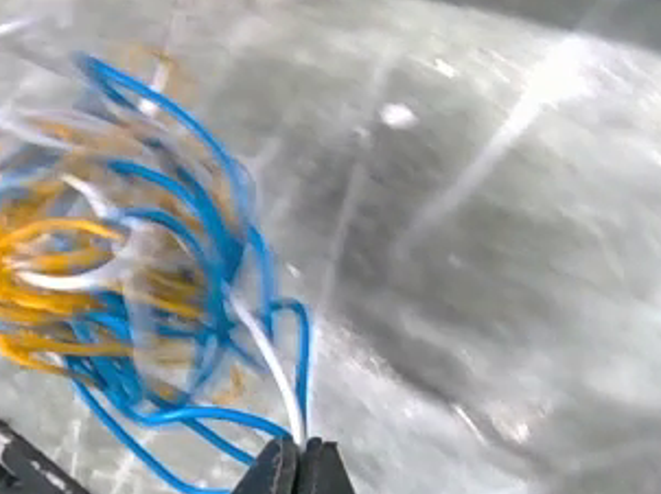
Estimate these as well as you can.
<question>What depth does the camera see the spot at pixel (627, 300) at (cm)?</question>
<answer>Close to 16.9 cm.</answer>
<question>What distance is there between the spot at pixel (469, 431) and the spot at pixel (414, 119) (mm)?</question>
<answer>Roughly 73 mm.</answer>
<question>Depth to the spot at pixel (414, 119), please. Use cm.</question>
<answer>Looks like 20.3 cm.</answer>
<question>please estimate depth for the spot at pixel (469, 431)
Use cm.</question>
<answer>That's 18.6 cm.</answer>
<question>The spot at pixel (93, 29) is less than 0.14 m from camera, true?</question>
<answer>No</answer>
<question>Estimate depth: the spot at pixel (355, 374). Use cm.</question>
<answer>It's about 20.5 cm away.</answer>
